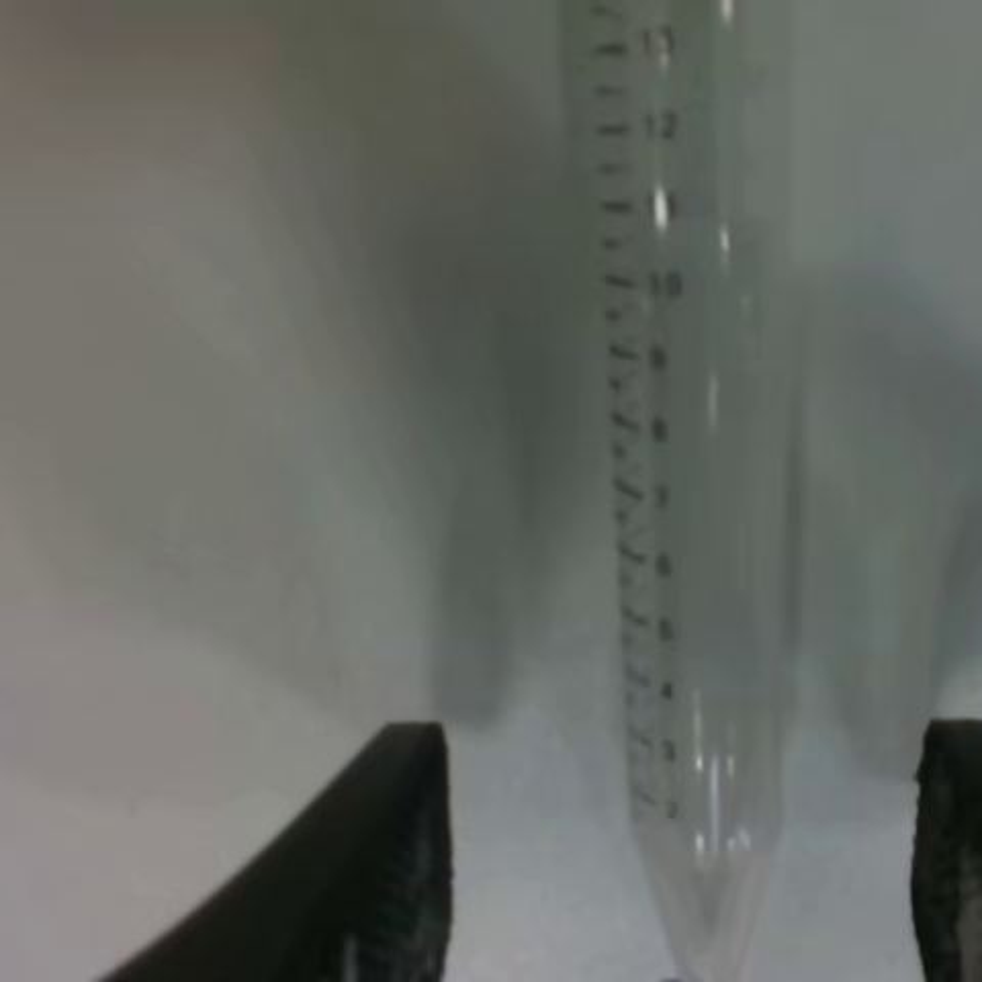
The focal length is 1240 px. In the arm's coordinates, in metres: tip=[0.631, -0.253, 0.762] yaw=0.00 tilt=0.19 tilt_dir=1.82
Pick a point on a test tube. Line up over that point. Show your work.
Test tube: pixel (690, 410)
Going straight down, the gripper lands at: (666, 727)
Gap right in the image ~ 0.002 m
Gap up in the image ~ 0.036 m
Image right, in the arm's axes = (cos(yaw), sin(yaw)) = (cos(0.00), sin(0.00)) = (1.000, 0.000)
Image up, in the arm's axes = (-sin(yaw), cos(yaw)) = (0.000, 1.000)
Move = gap right * image right + gap up * image up = 0.002 * (1.000, 0.000) + 0.036 * (0.000, 1.000) = (0.002, 0.036) m
Goal = tip + move = (0.631, -0.253) + (0.002, 0.036) = (0.633, -0.217) m
Distance to move = sqrt(0.002**2 + 0.036**2) = 0.036 m
Already lined up (within 0.02 m)? 0.036 >= 0.02, so no
